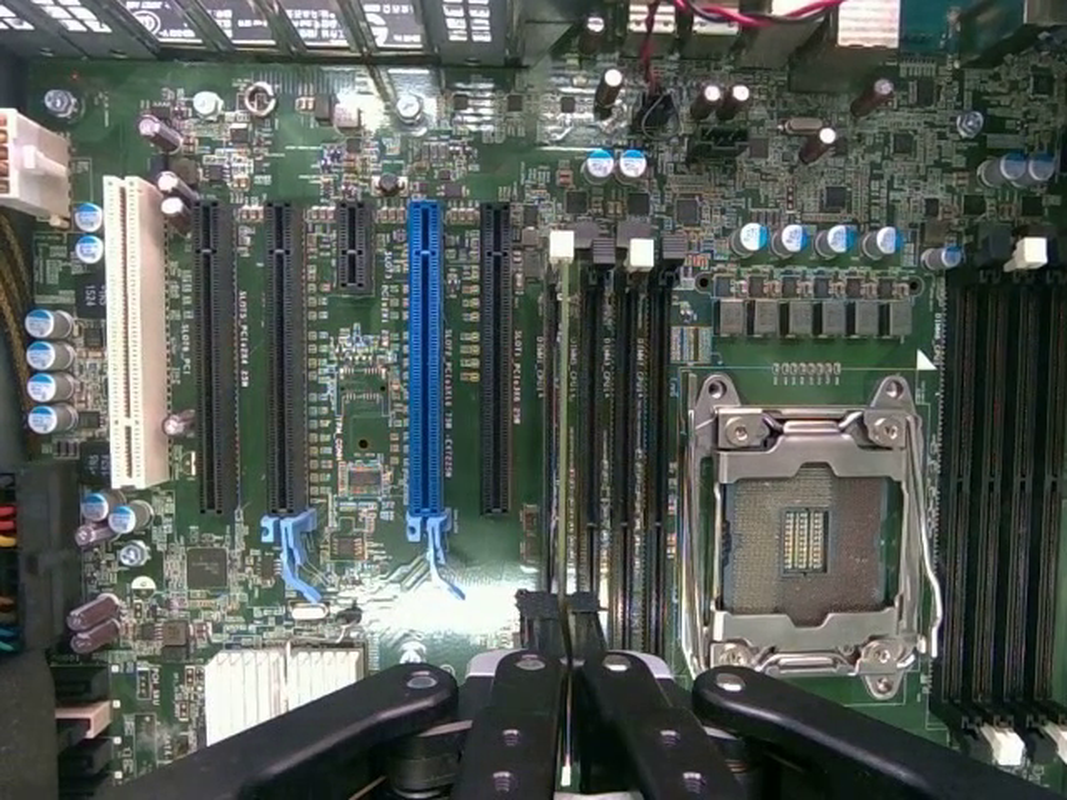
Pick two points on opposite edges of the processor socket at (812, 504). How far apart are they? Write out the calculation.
Real size ≈ 8.3 cm
Edges: (809, 674), (814, 407)
Size in pixels = √((814 − 809)² + (674 − 407)²) = 267 px
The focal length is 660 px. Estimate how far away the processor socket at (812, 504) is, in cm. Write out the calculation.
Distance = focal length × real size ÷ size in pixels = 660 × 8.3 ÷ 267 = 20.5 cm
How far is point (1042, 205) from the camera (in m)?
0.20
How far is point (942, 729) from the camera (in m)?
0.21
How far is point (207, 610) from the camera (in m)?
0.20
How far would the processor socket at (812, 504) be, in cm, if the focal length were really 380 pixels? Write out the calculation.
Distance = focal length × real size ÷ size in pixels = 380 × 8.3 ÷ 267 = 11.8 cm
